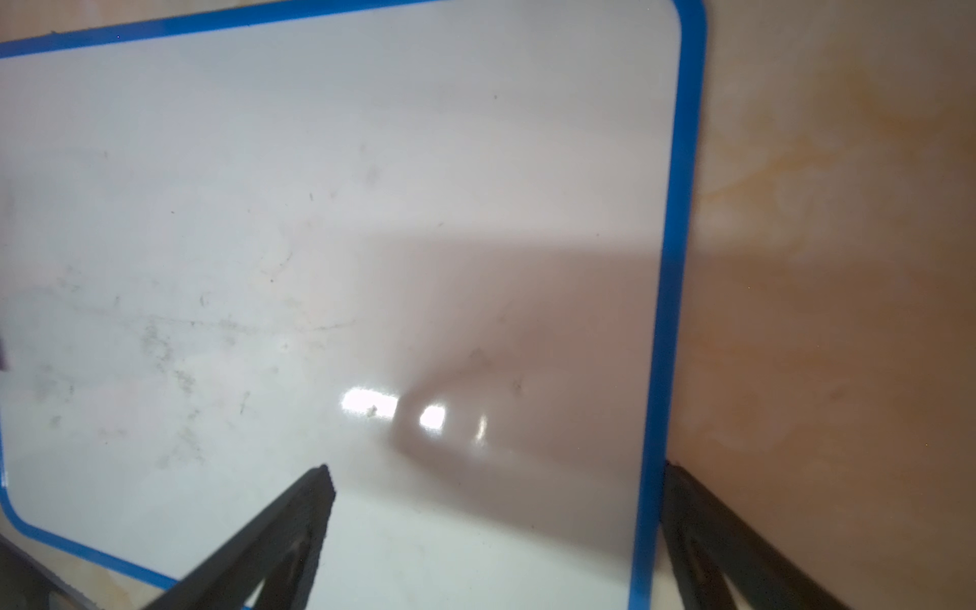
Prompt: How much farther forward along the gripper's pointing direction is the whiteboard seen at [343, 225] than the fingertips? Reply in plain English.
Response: 57 millimetres from the fingertips.

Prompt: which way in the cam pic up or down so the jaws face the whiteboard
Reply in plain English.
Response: Move up in the image.

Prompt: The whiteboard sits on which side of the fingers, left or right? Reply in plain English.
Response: My answer: left.

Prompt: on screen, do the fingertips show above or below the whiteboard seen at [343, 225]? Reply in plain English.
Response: The fingertips appear below the whiteboard seen at [343, 225] in the image.

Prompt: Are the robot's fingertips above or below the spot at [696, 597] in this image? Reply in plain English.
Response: In the image, the robot's fingertips are above the spot at [696, 597].

